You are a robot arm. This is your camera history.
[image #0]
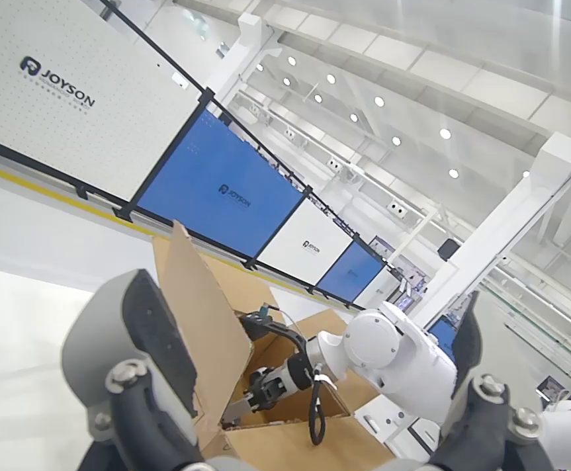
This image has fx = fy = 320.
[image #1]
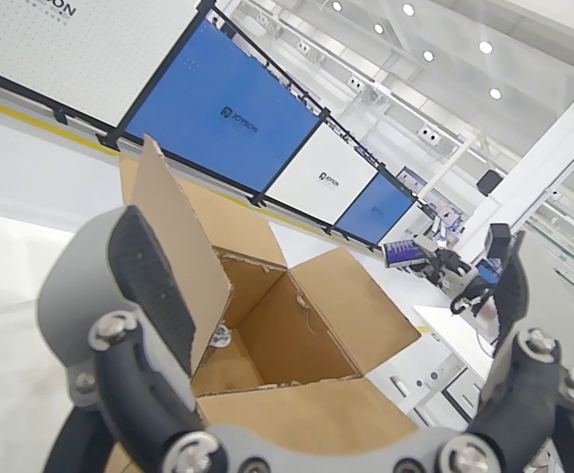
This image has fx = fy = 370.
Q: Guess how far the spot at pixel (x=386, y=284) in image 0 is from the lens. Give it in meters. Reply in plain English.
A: Approximately 6.57 m.
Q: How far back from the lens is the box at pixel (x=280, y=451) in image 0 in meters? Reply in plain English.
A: It's 0.33 m away.
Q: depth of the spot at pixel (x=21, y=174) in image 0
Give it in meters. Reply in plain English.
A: The spot at pixel (x=21, y=174) in image 0 sits about 2.15 m away.
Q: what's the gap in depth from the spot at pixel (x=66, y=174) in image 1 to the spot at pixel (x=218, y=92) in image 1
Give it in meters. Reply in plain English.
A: Looks like 0.76 m.
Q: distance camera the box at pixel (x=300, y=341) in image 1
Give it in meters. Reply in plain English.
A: About 0.62 m.
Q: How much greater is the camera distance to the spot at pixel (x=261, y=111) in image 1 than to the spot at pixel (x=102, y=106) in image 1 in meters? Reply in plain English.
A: I'd say 0.66 m.
